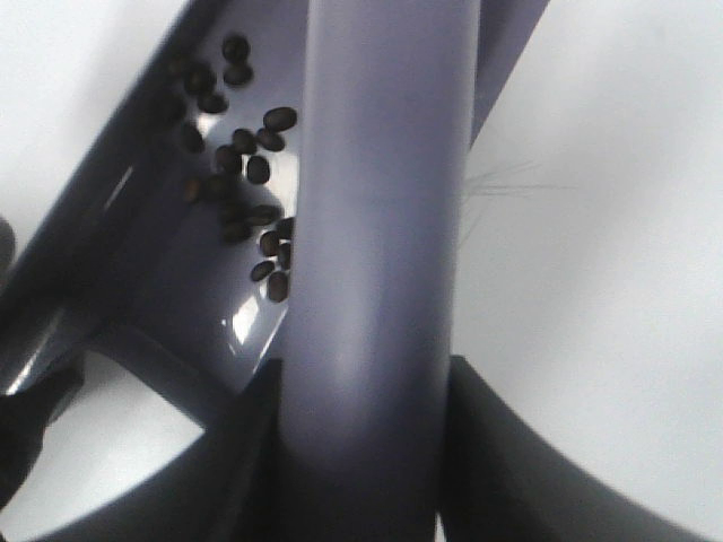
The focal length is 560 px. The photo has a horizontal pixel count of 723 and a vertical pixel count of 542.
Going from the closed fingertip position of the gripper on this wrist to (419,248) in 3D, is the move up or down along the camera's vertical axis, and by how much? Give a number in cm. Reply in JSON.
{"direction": "up", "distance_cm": 3.2}

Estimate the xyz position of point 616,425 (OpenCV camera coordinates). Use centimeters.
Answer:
(9.4, 6.4, 21.1)

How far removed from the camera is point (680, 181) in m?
0.205

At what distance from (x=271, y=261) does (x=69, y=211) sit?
7.9cm

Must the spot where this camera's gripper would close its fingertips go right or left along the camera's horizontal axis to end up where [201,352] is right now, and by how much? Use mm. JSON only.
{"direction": "left", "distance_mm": 63}

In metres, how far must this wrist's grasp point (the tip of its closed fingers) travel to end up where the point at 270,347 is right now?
0.106

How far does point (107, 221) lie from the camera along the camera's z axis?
0.731 feet

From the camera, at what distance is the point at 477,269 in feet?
0.693

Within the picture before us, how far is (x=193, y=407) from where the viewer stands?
0.219 metres

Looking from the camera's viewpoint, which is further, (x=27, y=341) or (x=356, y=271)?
(x=27, y=341)

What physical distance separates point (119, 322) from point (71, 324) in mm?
20

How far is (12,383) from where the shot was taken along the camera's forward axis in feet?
0.745

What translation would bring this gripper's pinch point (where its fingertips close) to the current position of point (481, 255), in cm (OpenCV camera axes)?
(4.5, -3.0, 9.0)

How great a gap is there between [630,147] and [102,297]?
208 millimetres

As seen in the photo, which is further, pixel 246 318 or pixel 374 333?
pixel 246 318

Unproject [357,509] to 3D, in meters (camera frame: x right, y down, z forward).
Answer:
(-0.001, 0.042, 0.091)

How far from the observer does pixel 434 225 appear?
0.097 meters

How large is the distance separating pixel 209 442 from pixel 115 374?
0.528 ft

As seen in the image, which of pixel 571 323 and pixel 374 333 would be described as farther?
pixel 571 323

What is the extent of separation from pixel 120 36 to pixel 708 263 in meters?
0.235

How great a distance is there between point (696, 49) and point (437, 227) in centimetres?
16.2

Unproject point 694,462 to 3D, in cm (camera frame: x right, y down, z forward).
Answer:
(12.2, 7.8, 21.0)

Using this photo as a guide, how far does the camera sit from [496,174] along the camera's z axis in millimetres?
208

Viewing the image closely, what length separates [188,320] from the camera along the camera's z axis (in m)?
0.222

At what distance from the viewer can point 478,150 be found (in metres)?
0.208
